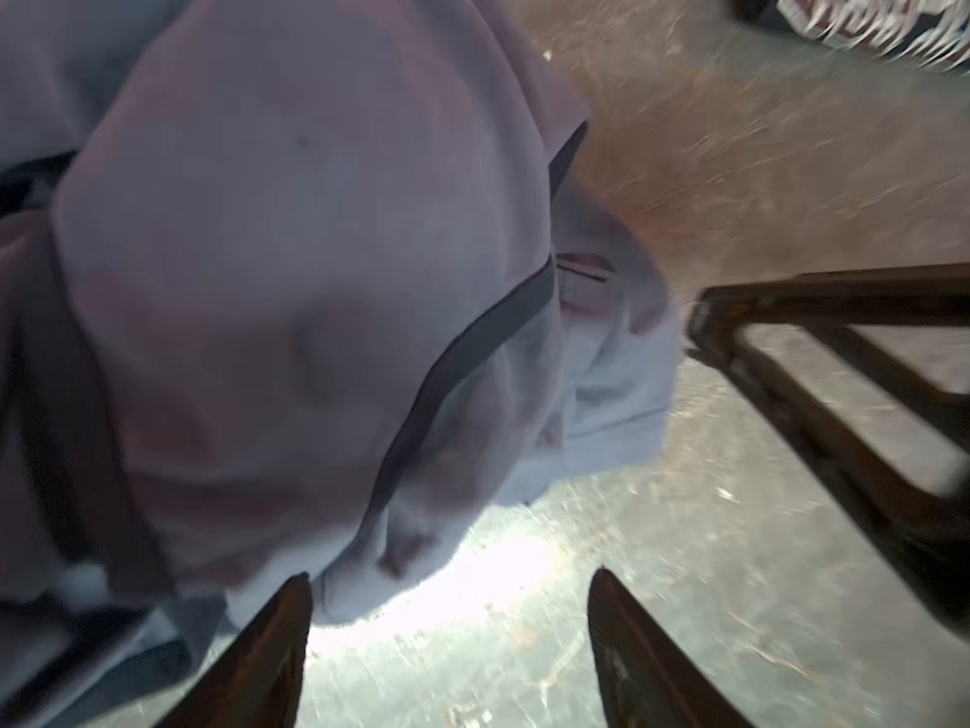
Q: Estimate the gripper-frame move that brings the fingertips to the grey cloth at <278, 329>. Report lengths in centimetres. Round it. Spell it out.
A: Left: five centimetres, up: four centimetres, forward: four centimetres
